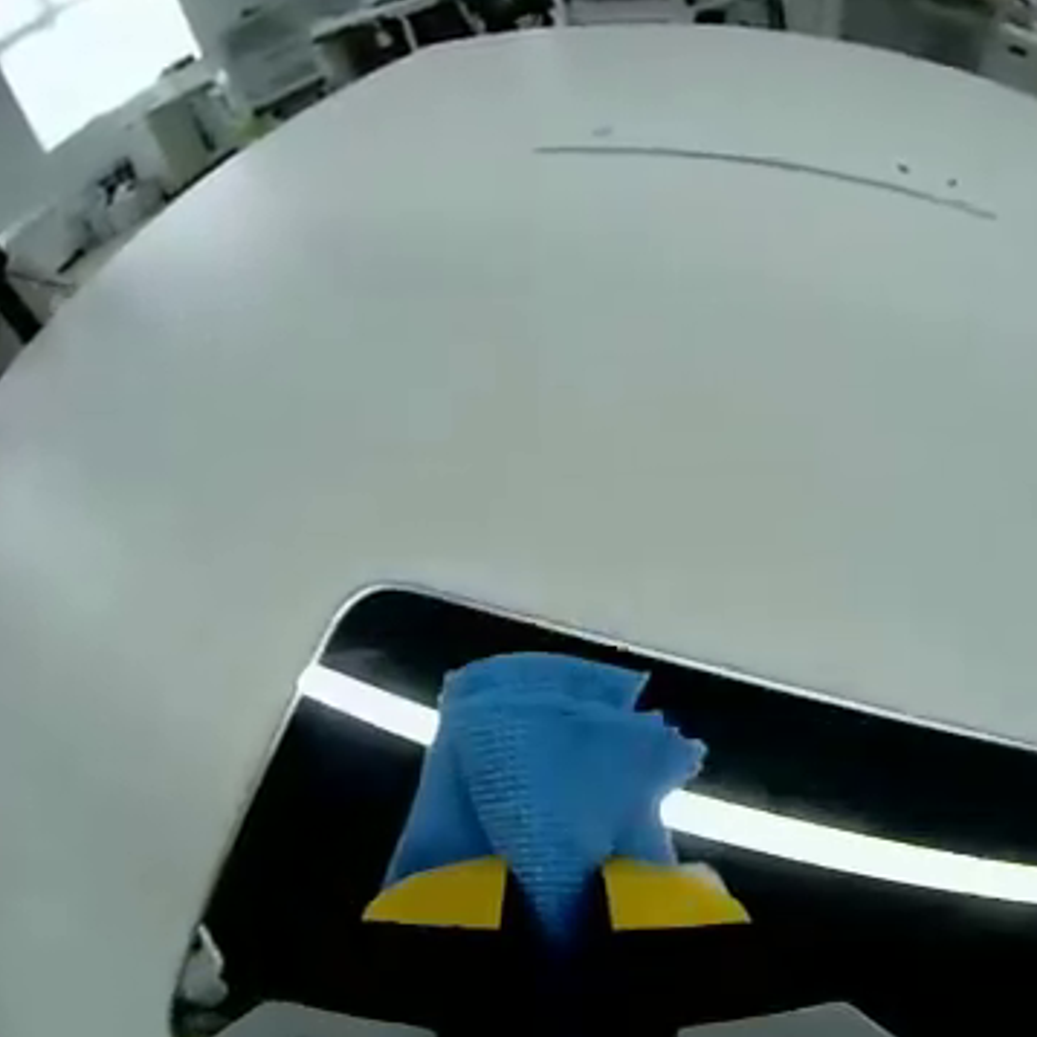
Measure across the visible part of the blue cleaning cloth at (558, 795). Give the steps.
Real size ≈ 4.9 cm
Endpoints: (426, 754), (662, 827)
Apparent size = √((662 - 426)² + (827 - 754)²) = 247 px
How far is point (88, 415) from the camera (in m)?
0.28
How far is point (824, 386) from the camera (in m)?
0.19
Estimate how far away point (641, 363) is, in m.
0.20
